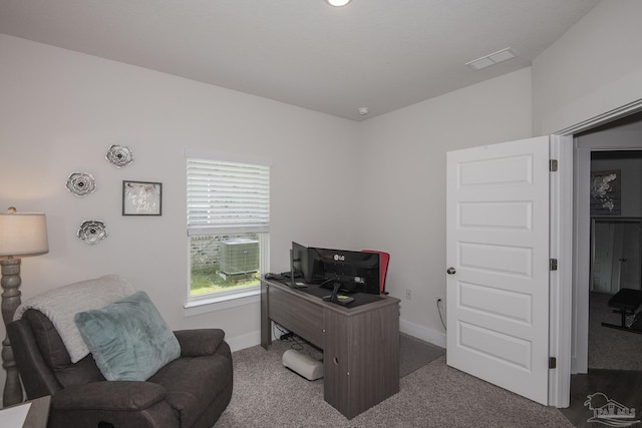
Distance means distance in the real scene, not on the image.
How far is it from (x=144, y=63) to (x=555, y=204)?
3.55 meters

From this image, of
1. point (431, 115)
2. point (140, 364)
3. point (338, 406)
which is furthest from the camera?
point (431, 115)

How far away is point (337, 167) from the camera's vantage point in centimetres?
424

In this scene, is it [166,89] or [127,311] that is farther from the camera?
[166,89]

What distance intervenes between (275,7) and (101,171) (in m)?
1.93

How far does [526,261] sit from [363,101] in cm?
234

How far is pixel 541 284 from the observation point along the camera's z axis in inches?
94.6

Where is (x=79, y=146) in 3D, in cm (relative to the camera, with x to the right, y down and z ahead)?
(-195, -54, 252)

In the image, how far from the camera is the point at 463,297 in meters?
2.88

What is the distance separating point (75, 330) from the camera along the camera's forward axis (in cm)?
185

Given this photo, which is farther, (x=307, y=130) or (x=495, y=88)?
(x=307, y=130)

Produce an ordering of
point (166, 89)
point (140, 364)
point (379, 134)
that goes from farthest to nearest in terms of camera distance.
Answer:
point (379, 134) → point (166, 89) → point (140, 364)

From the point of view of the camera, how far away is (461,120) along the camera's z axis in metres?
3.30

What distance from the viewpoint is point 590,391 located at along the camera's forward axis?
2.56m

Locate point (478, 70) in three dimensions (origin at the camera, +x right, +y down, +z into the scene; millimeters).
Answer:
(1446, -1312, 2848)

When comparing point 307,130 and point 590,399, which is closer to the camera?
point 590,399

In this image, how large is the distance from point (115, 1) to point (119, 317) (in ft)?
6.36

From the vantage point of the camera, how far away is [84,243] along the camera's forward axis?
254 cm

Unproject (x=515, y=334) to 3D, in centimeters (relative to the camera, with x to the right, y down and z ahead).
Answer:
(159, 98, 254)

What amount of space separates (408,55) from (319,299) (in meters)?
2.14

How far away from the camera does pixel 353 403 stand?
224 cm

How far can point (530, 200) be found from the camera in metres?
2.45

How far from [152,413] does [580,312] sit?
3.45 meters
